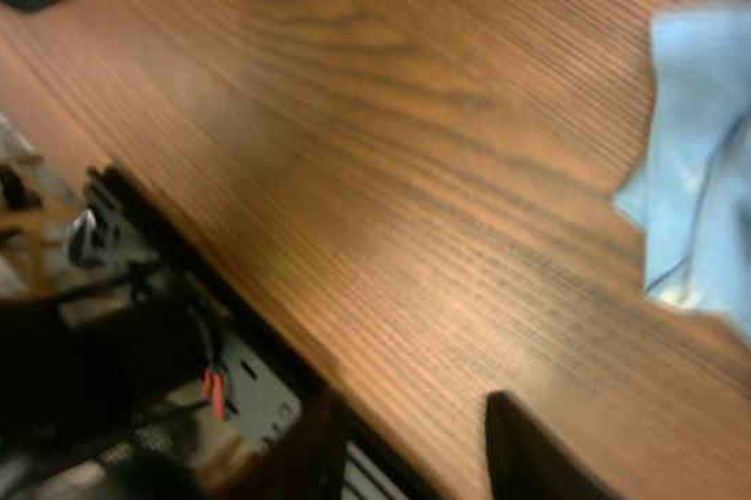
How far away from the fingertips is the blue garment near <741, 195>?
approximately 15.2 cm

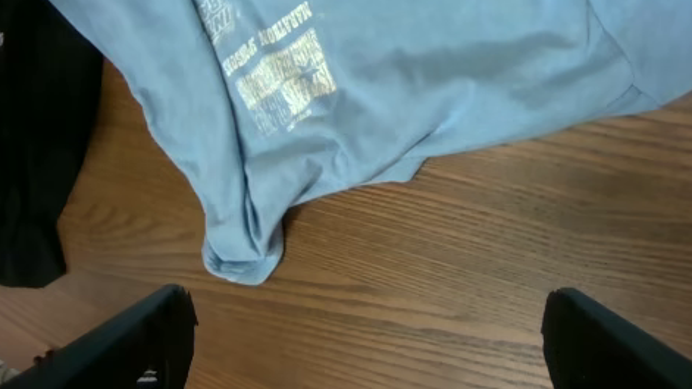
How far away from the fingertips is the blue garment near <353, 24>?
approximately 26.1 cm

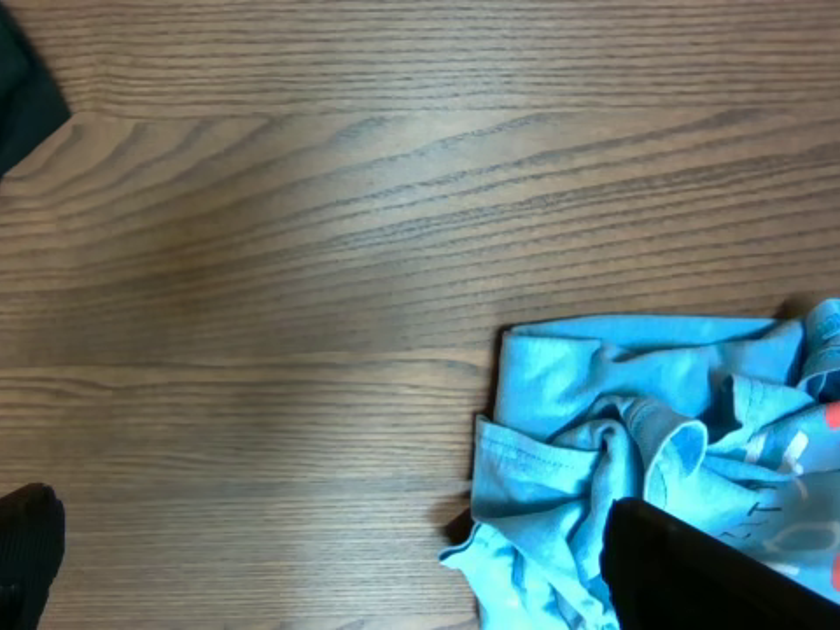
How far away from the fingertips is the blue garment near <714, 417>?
approximately 26.4 cm

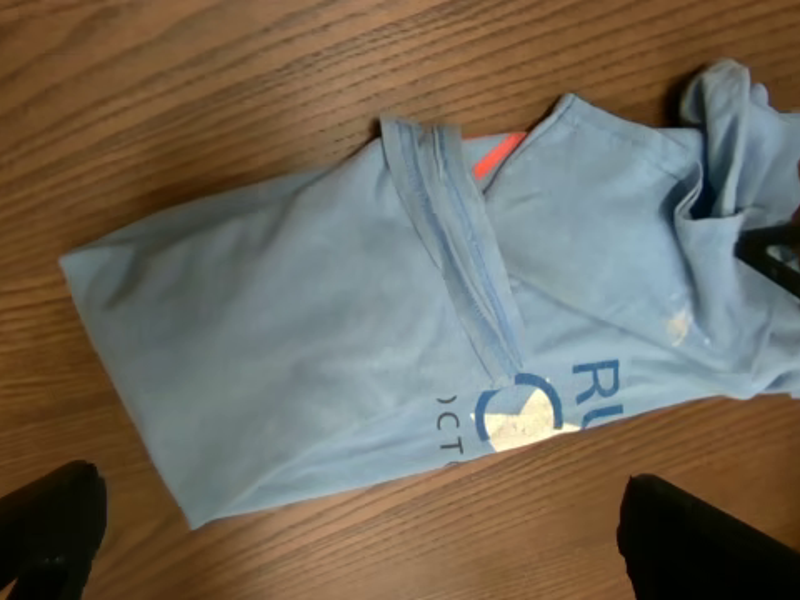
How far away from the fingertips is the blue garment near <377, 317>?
approximately 23.0 cm

